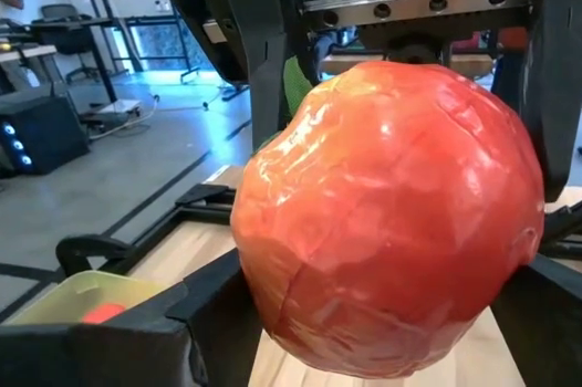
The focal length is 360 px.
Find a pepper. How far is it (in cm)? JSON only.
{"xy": [385, 199], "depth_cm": 6.5}
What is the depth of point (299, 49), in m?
0.122
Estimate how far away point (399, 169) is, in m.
0.065
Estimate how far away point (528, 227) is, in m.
0.074
